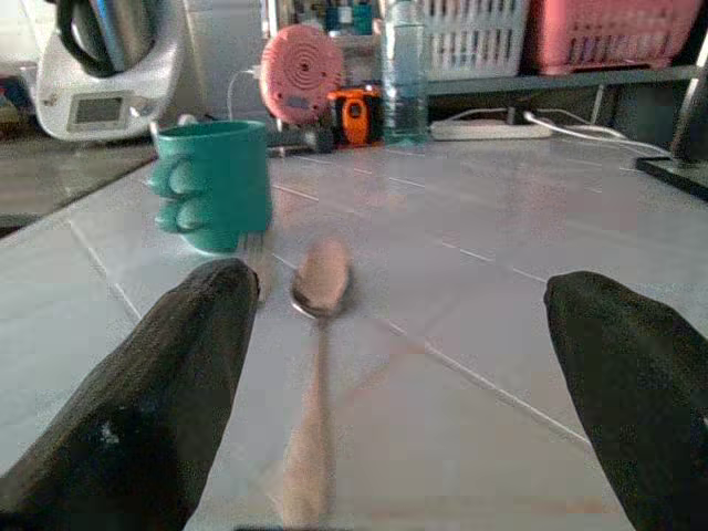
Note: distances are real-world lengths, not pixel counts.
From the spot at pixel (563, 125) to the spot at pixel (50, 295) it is 704 millimetres.
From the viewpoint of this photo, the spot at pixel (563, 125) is 698 millimetres away.
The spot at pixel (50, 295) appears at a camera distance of 298 millimetres.
